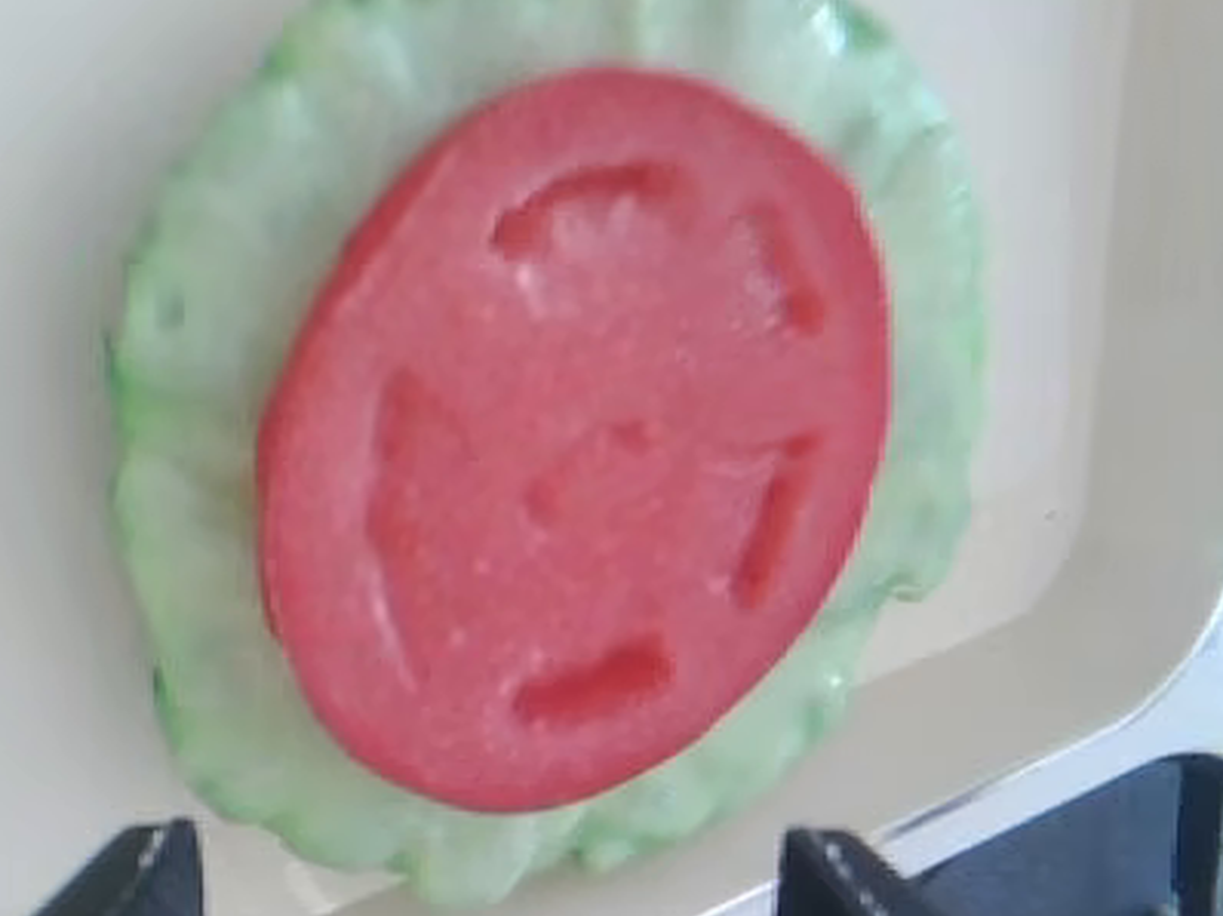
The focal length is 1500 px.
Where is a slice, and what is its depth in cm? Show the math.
Location: (579, 422)
Opposite edges: (403, 785), (742, 105)
Size in pixels = √((742 − 403)² + (785 − 105)²) = 760 px
Real size ≈ 8.4 cm
Distance from the camera = focal length × real size ÷ size in pixels = 1500 × 8.4 ÷ 760 = 16.6 cm
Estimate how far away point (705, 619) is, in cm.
18.4
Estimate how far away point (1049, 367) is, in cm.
24.5
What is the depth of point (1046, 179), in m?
0.229
